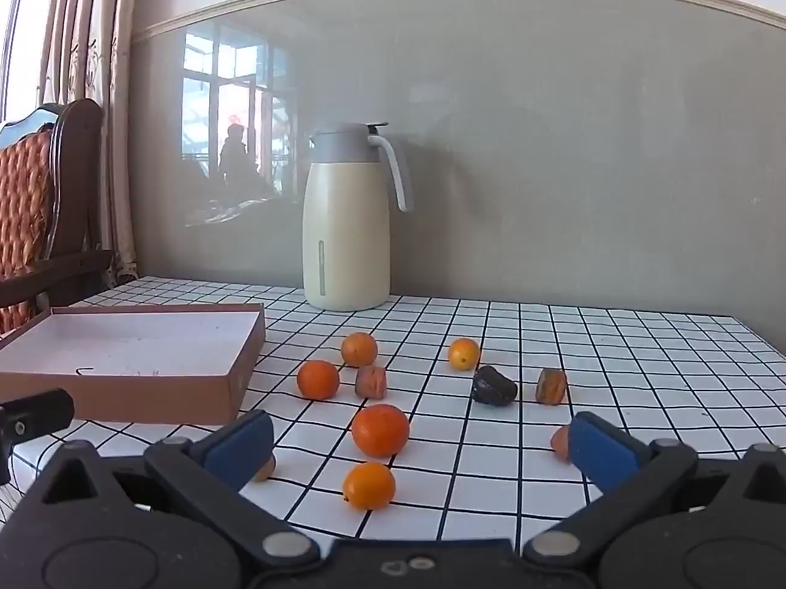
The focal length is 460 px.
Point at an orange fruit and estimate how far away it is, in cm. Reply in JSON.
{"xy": [380, 428], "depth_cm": 32.1}
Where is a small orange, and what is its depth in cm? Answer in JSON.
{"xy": [316, 376], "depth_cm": 40.5}
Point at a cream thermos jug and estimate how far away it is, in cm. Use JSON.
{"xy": [347, 204], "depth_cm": 62.6}
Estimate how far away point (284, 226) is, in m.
0.801
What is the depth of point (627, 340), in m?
0.570
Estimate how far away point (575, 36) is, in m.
0.618
